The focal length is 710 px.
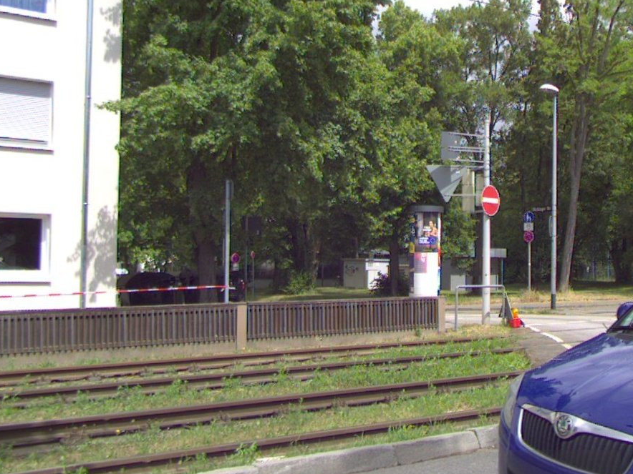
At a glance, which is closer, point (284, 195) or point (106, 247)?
point (106, 247)

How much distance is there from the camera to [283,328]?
1170 cm

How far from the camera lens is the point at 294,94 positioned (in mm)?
15360

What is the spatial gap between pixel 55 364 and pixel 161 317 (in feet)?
6.09

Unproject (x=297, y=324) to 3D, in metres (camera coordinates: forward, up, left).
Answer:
(11.77, -1.40, 0.31)

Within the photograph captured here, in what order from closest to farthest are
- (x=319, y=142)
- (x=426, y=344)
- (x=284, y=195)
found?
(x=426, y=344)
(x=319, y=142)
(x=284, y=195)

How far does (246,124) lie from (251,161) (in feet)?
7.07

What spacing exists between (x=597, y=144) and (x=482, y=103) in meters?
9.26

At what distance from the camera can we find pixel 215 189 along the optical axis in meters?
16.9

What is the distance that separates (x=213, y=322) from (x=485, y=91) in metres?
27.5

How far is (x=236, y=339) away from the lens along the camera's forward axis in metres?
11.3

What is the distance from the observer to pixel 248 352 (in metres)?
10.3

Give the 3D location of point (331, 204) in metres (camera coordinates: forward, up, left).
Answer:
(33.01, 1.46, -0.76)

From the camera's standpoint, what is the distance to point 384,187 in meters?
31.1

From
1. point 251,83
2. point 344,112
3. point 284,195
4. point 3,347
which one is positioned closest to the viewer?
point 3,347

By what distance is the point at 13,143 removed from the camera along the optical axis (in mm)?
14869

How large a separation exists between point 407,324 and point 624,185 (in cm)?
3312

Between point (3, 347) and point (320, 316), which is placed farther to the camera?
point (320, 316)

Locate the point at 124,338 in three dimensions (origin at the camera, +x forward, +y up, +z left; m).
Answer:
(10.53, -1.42, 2.78)

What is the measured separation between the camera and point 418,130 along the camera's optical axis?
31.7 m

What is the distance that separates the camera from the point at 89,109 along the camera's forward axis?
50.9ft

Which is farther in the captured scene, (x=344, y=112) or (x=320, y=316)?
(x=344, y=112)

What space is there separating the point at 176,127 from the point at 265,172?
6.82 ft
